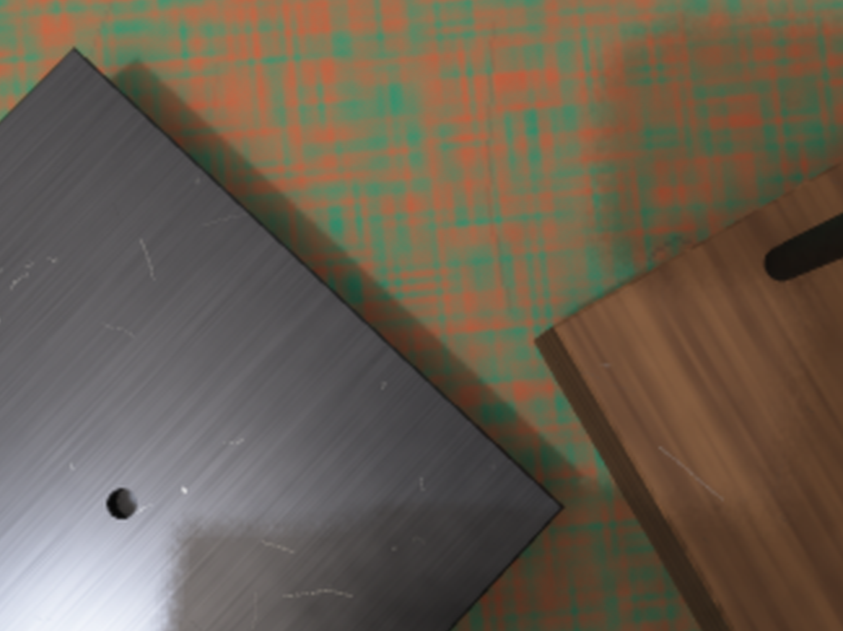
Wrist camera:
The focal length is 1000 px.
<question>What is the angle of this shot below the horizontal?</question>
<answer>83°.</answer>
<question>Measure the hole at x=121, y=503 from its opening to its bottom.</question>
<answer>0.5 centimeters.</answer>
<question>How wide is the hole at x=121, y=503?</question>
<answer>0.4 centimeters.</answer>
